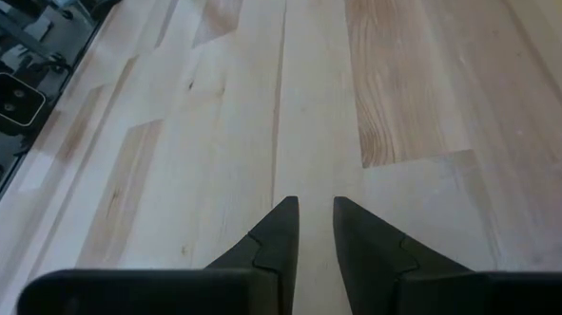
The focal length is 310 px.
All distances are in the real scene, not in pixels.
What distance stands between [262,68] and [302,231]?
119mm

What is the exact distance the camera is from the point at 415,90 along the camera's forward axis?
145 millimetres

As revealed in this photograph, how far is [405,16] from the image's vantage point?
0.174 m

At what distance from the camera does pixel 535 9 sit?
0.139 meters

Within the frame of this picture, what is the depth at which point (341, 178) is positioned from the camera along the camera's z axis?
0.457 feet

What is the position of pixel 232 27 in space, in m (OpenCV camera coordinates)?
(-0.040, -0.108, 0.255)

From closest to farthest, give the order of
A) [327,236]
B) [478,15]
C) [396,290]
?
[396,290], [327,236], [478,15]

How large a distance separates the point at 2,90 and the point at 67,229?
188 millimetres

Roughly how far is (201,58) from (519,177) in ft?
0.739

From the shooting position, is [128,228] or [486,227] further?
[128,228]

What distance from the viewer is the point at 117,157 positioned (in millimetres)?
229

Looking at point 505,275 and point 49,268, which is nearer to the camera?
point 505,275

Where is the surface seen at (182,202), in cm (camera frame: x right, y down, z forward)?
(-5.6, 2.6, 17.7)

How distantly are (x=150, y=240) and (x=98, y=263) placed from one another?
39 millimetres

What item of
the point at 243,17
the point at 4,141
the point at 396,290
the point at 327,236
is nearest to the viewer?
the point at 396,290

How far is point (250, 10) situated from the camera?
0.837 ft

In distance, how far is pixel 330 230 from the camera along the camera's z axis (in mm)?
129

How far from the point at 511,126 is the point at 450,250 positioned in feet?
0.182

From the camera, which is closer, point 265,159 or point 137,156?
point 265,159

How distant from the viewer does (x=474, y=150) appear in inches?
4.69

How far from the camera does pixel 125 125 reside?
0.248 m

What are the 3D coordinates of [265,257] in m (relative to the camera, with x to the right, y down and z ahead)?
(-0.003, 0.021, 0.064)

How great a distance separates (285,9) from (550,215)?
0.207 m
